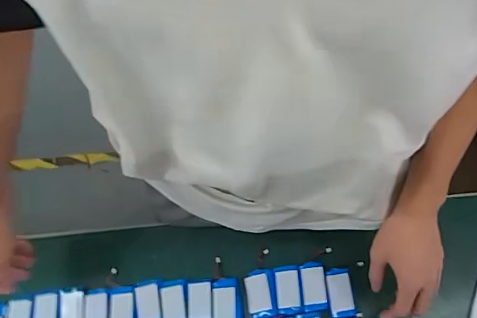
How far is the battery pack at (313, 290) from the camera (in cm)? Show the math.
Endpoints: (311, 263), (316, 311)
Real size ~ 7.0 cm
Size in the image = sqrt((316 - 311)**2 + (311 - 263)**2) = 48 px
Focal length ~ 440 px
Depth = focal length * real size / size in the image = 440 * 7.0 / 48 = 64.2 cm
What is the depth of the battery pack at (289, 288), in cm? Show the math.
Endpoints: (285, 267), (289, 314)
Real size ~ 6.9 cm
Size in the image = sqrt((289 - 285)**2 + (314 - 267)**2) = 47 px
Depth = focal length * real size / size in the image = 440 * 6.9 / 47 = 64.6 cm
